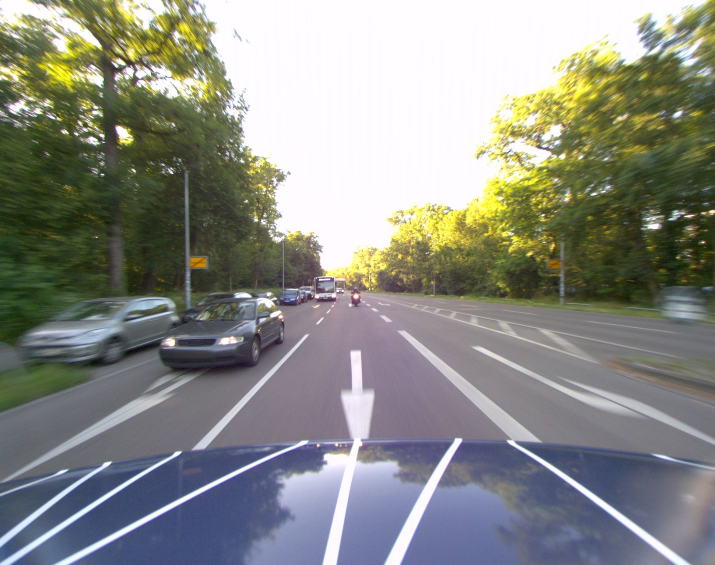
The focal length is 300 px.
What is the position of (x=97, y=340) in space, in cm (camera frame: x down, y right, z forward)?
(124, -553, 636)

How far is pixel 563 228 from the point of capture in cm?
1680

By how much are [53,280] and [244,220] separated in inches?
468

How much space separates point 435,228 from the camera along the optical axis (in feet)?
190

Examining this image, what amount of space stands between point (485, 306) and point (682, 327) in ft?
58.8

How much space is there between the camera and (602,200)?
18787mm

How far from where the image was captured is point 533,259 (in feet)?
92.8

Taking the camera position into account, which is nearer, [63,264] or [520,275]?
[63,264]

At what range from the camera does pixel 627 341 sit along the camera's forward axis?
8109mm

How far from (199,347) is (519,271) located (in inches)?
1133

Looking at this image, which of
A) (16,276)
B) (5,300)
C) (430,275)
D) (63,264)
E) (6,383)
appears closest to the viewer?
(6,383)

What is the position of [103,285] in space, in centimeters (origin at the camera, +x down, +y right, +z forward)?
(14, -1101, 1303)

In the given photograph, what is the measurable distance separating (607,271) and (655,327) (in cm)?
1063

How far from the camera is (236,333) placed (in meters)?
6.02

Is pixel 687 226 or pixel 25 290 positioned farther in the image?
pixel 687 226

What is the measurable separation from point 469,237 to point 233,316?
46026 millimetres

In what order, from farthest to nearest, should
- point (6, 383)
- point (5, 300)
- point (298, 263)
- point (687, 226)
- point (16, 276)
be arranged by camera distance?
point (298, 263)
point (687, 226)
point (16, 276)
point (5, 300)
point (6, 383)

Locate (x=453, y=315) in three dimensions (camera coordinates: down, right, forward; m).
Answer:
(1.83, 5.29, 16.34)

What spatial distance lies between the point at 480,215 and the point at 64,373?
43.5 meters

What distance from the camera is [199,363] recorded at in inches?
207

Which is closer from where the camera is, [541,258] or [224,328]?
[224,328]

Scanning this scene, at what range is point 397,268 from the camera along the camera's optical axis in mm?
66864

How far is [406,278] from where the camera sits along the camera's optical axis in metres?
62.3
